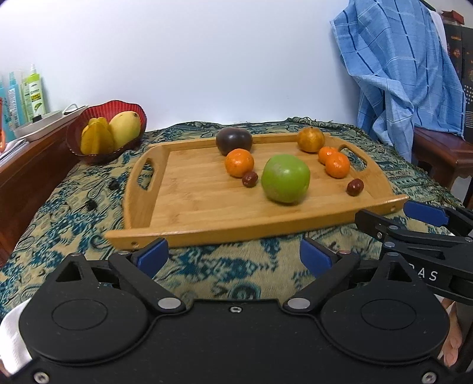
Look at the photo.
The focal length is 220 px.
camera range to the red bowl located at (107, 110): 53 cm
the wooden tray located at (191, 203) or the green apple located at (286, 175) in front: the green apple
width of the green apple located at (286, 175): 6 cm
real distance the wooden tray located at (191, 203) to the green apple located at (286, 175): 12 cm
